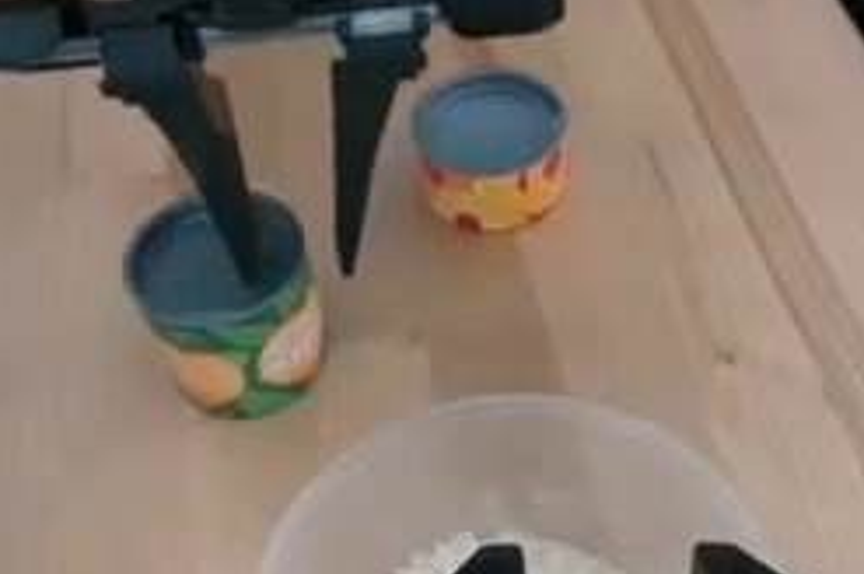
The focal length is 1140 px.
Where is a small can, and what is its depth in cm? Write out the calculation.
Location: (243, 327)
Edges: (147, 325), (314, 287)
Size in the image = √((314 − 147)² + (325 − 287)²) = 171 px
Actual size ≈ 5.8 cm
Depth = focal length × actual size ÷ size in the image = 1140 × 5.8 ÷ 171 = 38.7 cm
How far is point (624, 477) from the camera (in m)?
0.366
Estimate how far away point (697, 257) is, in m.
0.461
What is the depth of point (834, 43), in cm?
53.3
